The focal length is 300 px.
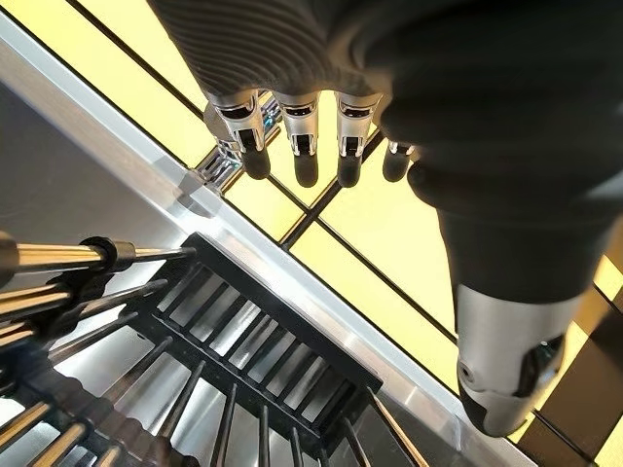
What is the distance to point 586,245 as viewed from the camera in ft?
0.146

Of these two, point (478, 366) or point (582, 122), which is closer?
point (582, 122)

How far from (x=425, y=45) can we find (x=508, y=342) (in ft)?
0.184

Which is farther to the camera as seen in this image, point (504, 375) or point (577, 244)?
point (504, 375)

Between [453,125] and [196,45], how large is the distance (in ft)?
0.179

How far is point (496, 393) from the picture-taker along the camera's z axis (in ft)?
0.245

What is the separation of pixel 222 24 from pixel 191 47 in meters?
0.013

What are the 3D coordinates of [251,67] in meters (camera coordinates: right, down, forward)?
(-0.014, -0.039, 0.066)

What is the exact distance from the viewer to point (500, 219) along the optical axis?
4.8 centimetres

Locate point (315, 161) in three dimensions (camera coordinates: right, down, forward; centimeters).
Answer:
(-0.1, -5.5, 18.8)

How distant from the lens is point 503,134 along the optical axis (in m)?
0.043

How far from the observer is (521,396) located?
0.236 ft

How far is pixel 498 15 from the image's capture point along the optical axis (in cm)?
3.4

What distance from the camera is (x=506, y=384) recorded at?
71 mm

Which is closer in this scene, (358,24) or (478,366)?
(358,24)

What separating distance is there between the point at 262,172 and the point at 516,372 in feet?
0.461

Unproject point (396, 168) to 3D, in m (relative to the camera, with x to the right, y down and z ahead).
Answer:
(0.055, -0.057, 0.213)

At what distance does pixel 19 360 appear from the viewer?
0.353 feet

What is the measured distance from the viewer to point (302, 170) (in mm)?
201

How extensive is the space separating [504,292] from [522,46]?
0.038m
